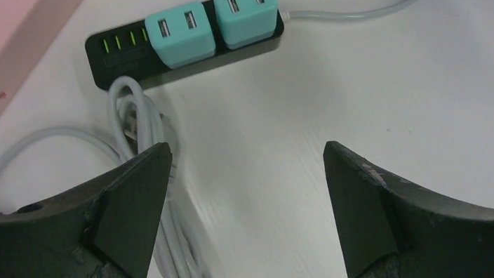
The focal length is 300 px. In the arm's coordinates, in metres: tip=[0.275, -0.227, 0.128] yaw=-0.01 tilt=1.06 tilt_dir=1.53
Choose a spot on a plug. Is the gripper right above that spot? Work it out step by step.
Plug: at (245, 3)
Spot straight below the gripper: (241, 156)
Error right in the picture: about 0.001 m
Error up in the picture: about 0.097 m
Picture right, in the arm's axes = (cos(yaw), sin(yaw)) = (cos(-0.01), sin(-0.01)) = (1.000, -0.010)
Picture up, in the arm's axes = (-sin(yaw), cos(yaw)) = (0.010, 1.000)
Move = error right * picture right + error up * picture up = 0.001 * (1.000, -0.010) + 0.097 * (0.010, 1.000) = (0.002, 0.097) m
Goal = tip + move = (0.275, -0.227) + (0.002, 0.097) = (0.277, -0.130) m
Distance to move = sqrt(0.002^2 + 0.097^2) = 0.097 m
Lined up (within 0.02 m)? 0.097 >= 0.02, so no
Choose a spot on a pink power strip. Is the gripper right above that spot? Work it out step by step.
Pink power strip: at (5, 43)
Spot straight below the gripper: (241, 156)
Error right in the picture: about -0.176 m
Error up in the picture: about 0.081 m
Picture right, in the arm's axes = (cos(yaw), sin(yaw)) = (cos(-0.01), sin(-0.01)) = (1.000, -0.010)
Picture up, in the arm's axes = (-sin(yaw), cos(yaw)) = (0.010, 1.000)
Move = error right * picture right + error up * picture up = -0.176 * (1.000, -0.010) + 0.081 * (0.010, 1.000) = (-0.175, 0.083) m
Goal = tip + move = (0.275, -0.227) + (-0.175, 0.083) = (0.100, -0.144) m
Distance to move = sqrt((-0.175)^2 + 0.083^2) = 0.194 m
Lined up (within 0.02 m)? 0.194 >= 0.02, so no
